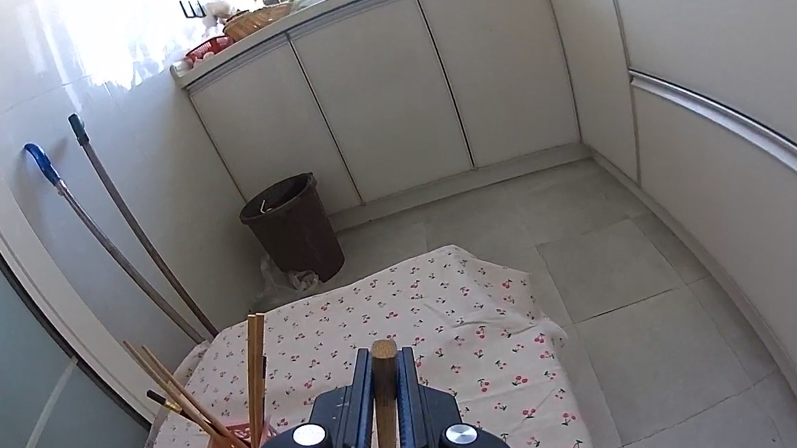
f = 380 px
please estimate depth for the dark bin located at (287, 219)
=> 1034 mm.
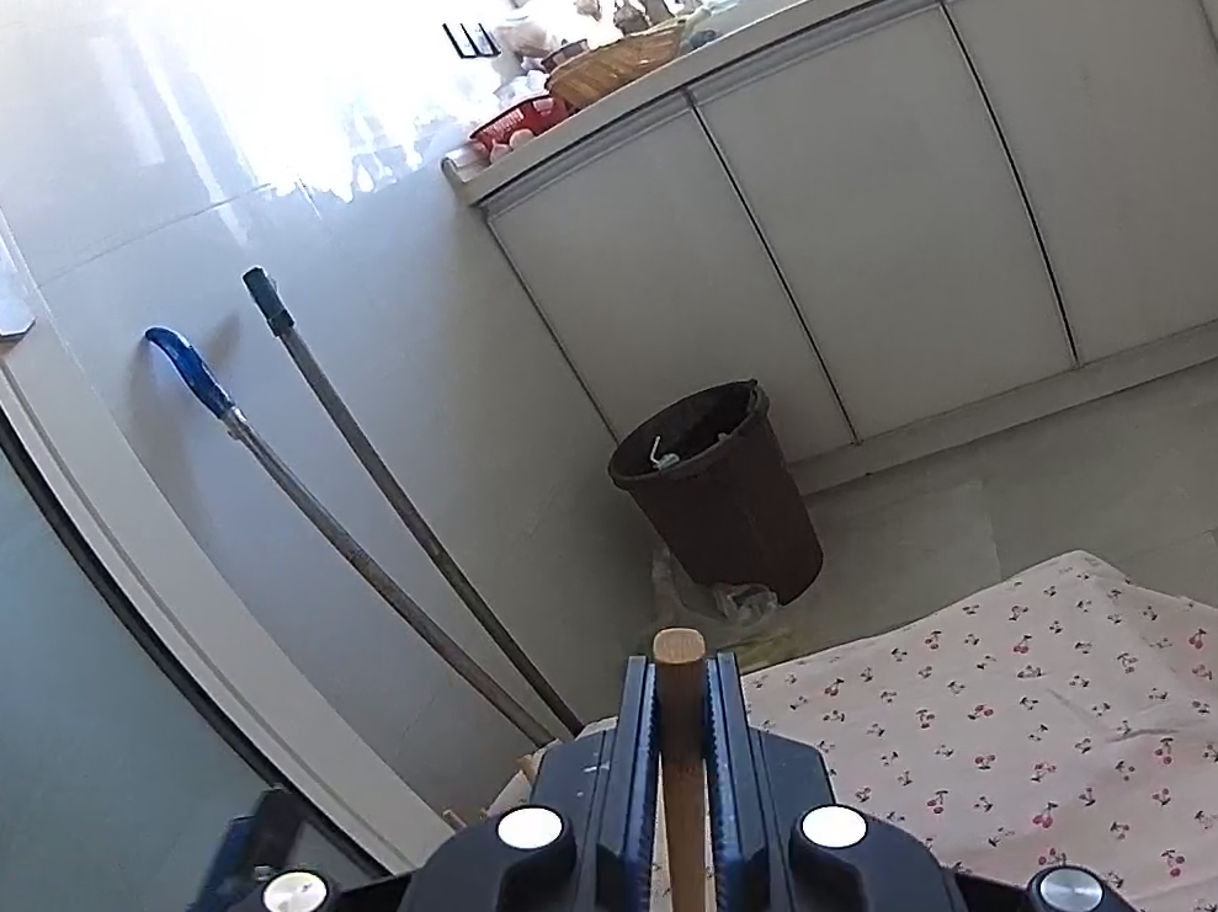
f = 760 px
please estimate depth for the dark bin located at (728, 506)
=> 1061 mm.
